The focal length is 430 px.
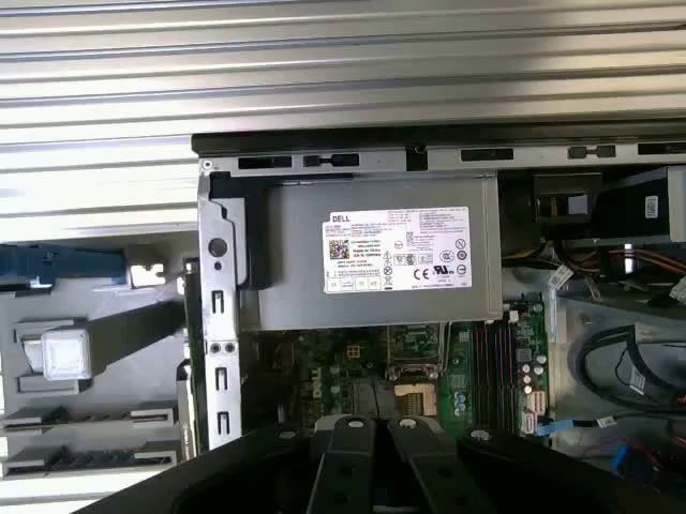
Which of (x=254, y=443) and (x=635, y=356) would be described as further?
(x=635, y=356)

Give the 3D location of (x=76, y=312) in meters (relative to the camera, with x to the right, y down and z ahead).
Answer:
(-0.233, 0.044, 0.366)

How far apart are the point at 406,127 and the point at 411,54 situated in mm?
200

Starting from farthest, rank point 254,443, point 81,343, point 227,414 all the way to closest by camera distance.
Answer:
point 81,343, point 227,414, point 254,443

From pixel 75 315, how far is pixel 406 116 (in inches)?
13.36

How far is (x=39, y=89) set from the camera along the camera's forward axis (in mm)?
372

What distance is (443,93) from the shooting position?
37.4 centimetres

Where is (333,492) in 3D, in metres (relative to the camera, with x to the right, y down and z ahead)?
(-0.002, 0.045, 0.082)

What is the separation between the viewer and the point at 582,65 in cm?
37.5

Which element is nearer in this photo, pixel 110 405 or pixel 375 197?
pixel 375 197

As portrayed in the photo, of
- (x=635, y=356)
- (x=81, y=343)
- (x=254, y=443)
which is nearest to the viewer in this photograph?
(x=254, y=443)

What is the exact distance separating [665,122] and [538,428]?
0.831 feet

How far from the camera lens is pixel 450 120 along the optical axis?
0.37 meters

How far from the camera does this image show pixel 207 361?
208 mm

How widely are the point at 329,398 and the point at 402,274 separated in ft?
0.61

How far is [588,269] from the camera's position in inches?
13.51

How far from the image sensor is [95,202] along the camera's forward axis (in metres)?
0.37

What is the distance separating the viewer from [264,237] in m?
0.22

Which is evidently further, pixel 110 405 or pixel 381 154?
pixel 110 405

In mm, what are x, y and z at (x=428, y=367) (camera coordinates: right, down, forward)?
(72, 91, 364)

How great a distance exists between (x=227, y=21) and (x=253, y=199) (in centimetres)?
24.8

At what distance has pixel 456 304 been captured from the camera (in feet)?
0.74

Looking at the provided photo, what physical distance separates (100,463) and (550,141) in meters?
0.42
